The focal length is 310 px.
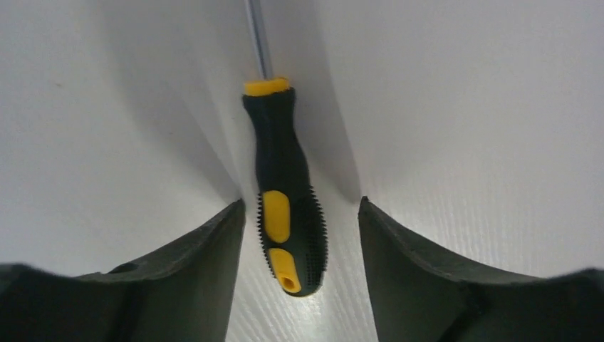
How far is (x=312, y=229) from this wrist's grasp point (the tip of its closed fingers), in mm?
19

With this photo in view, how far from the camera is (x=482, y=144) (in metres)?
0.147

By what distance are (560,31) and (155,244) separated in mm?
210

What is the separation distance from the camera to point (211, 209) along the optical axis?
0.153 metres

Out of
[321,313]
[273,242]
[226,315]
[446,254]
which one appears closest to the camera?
[446,254]

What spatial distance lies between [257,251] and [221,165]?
5.6cm

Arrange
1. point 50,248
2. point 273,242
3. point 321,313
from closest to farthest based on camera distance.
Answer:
point 273,242
point 50,248
point 321,313

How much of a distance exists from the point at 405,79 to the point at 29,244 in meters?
0.200

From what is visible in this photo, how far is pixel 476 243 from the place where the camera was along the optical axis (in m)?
0.176

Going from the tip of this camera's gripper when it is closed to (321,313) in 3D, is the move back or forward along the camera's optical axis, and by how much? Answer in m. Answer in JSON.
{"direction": "forward", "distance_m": 0.045}

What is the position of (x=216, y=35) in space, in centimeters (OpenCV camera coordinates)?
(-3.4, -5.2, 11.7)

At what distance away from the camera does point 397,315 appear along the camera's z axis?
0.292 feet

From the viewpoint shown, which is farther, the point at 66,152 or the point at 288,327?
the point at 288,327

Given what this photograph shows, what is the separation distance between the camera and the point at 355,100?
132mm

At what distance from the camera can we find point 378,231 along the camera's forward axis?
0.108 meters

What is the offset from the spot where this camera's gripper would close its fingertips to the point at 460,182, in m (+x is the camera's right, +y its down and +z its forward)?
(0.081, -0.011, 0.006)

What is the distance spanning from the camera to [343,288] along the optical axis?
0.185 meters

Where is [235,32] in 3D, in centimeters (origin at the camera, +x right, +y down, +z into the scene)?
(-2.6, -5.3, 11.7)

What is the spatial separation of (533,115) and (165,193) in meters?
0.177

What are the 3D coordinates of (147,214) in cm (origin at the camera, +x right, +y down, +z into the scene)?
(-7.8, 2.2, 15.2)

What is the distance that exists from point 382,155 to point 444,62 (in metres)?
0.047

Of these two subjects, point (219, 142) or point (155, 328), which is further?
point (219, 142)

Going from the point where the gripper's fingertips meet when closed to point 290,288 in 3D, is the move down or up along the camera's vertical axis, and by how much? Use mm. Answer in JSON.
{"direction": "down", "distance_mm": 38}

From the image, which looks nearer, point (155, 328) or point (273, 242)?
point (155, 328)

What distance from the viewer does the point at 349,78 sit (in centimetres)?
12.8

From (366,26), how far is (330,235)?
0.337ft

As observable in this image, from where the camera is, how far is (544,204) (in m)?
0.166
